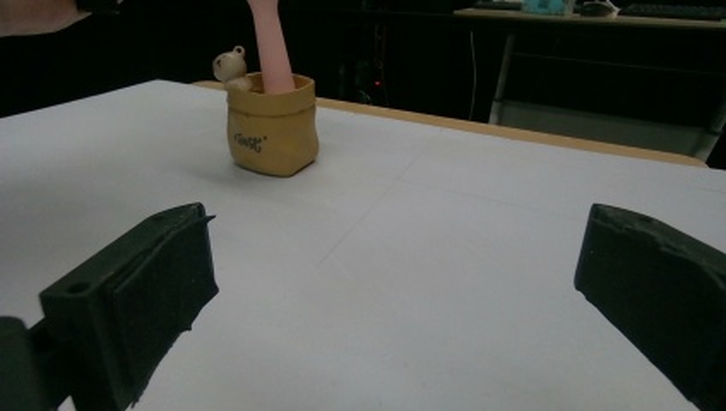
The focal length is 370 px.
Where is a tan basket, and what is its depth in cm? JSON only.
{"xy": [271, 119], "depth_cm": 30.8}
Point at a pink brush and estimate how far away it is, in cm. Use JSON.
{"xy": [278, 81], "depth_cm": 31.8}
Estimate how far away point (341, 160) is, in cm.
37.0
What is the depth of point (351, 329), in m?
0.193
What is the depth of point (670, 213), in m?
0.285
